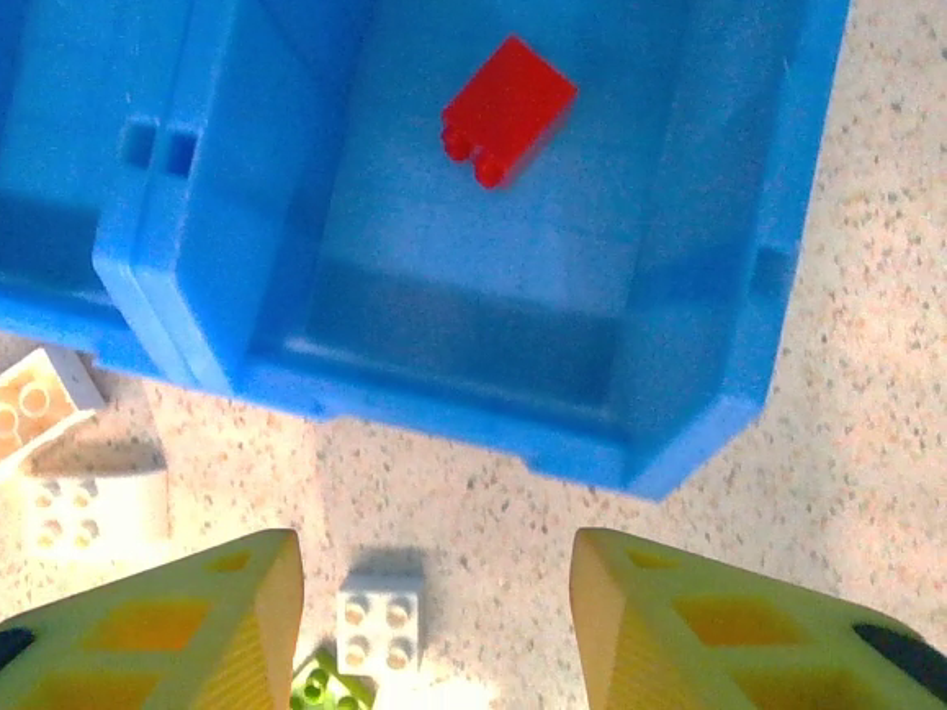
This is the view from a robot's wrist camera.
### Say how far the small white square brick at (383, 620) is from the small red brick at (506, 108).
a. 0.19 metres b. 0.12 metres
a

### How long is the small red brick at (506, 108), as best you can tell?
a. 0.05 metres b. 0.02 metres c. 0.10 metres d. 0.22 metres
a

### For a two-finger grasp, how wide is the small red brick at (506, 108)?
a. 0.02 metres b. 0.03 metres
b

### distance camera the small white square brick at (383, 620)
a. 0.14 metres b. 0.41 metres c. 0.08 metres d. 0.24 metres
d

